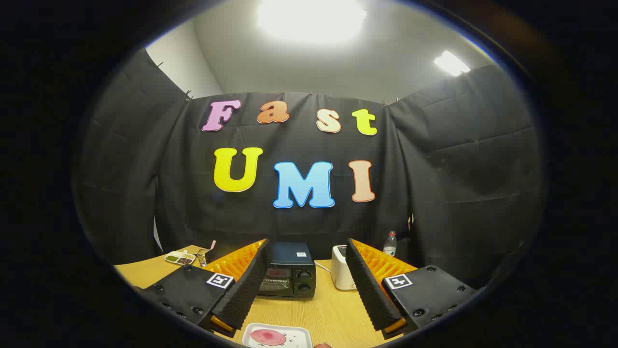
How far from the camera would you say the oven at pixel column 290, row 273 is?
1) 142.6 centimeters 2) 69.2 centimeters 3) 33.6 centimeters
3) 33.6 centimeters
what depth is the white toaster at pixel column 342, row 273 at
1) 14.5 centimeters 2) 40.4 centimeters 3) 24.2 centimeters
2) 40.4 centimeters
What's the camera depth reading for the surface at column 399, row 123?
1) 151.5 centimeters 2) 95.5 centimeters
2) 95.5 centimeters
Could you check if the surface at column 251, row 187 is closer to the camera than 40 centimeters?
1) No 2) Yes
1) No
